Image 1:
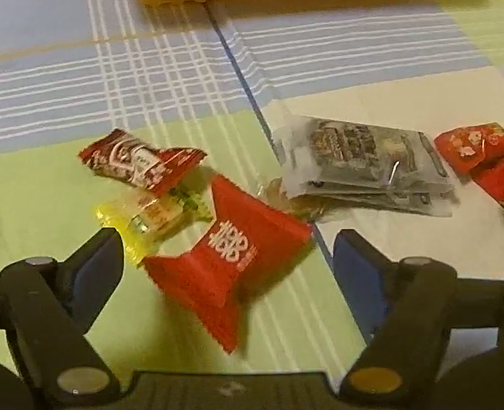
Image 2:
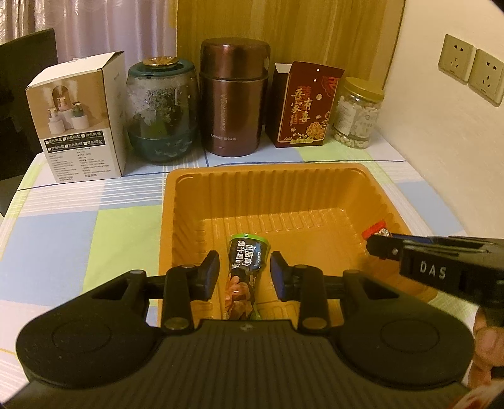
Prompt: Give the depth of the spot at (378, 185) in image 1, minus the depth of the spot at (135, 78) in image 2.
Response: -0.055m

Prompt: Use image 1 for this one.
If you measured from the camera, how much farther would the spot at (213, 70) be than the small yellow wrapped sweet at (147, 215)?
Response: 0.071m

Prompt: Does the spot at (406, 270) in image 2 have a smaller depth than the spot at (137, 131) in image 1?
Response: yes

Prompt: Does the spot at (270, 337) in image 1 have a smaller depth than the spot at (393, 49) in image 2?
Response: yes

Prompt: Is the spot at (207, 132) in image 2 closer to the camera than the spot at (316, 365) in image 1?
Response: no

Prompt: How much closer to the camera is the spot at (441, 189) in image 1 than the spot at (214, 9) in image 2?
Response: 0.072m

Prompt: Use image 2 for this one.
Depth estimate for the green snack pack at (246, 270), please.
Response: 0.227m

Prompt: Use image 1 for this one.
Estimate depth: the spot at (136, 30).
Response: 0.290m

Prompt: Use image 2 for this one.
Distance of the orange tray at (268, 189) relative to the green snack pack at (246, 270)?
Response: 0.111m

